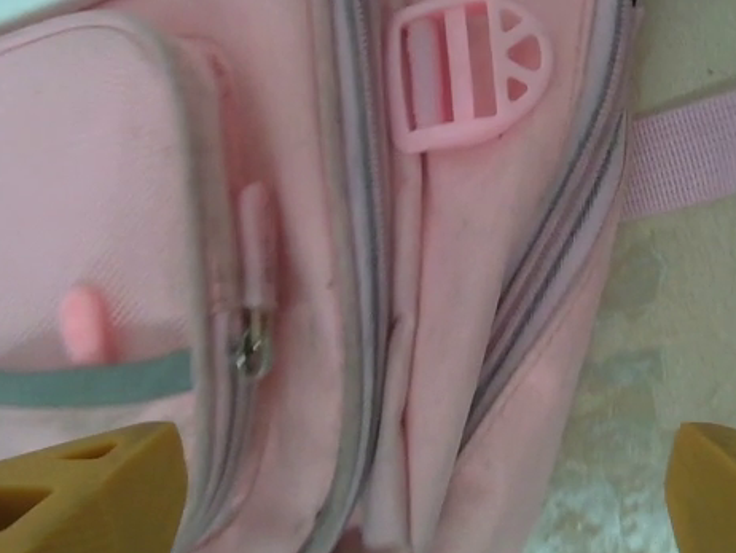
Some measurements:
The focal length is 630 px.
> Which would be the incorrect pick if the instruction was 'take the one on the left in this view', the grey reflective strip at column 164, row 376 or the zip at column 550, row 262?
The zip.
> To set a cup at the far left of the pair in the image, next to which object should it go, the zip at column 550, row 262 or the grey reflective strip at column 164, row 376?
The grey reflective strip.
